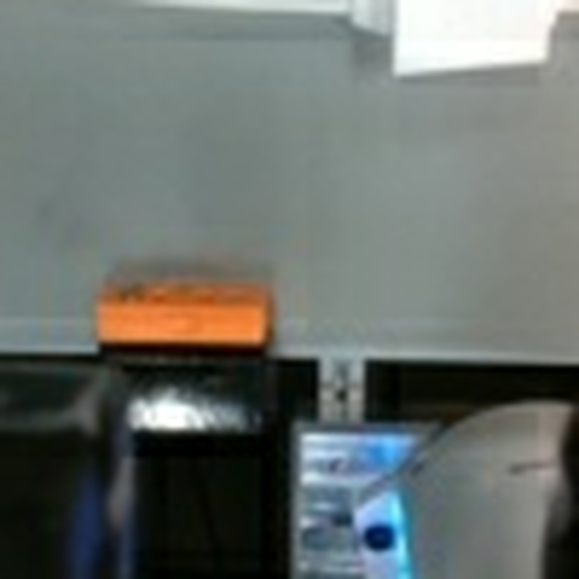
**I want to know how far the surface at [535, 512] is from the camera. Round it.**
approximately 40 cm

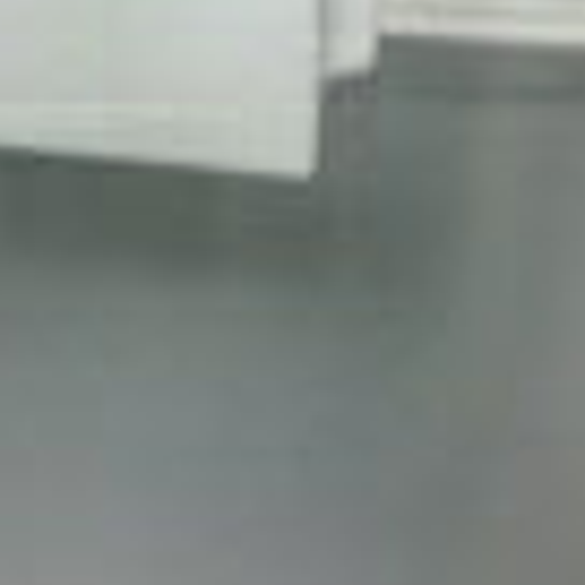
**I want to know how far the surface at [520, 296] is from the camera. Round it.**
approximately 19 cm

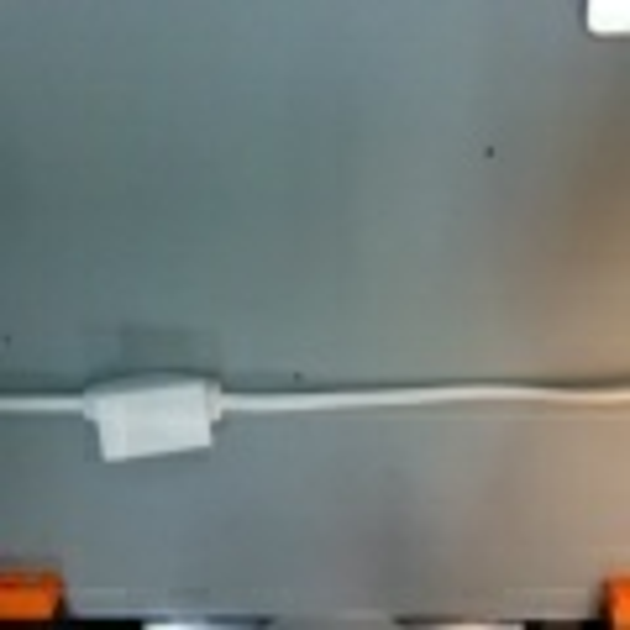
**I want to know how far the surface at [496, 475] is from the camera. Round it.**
approximately 36 cm

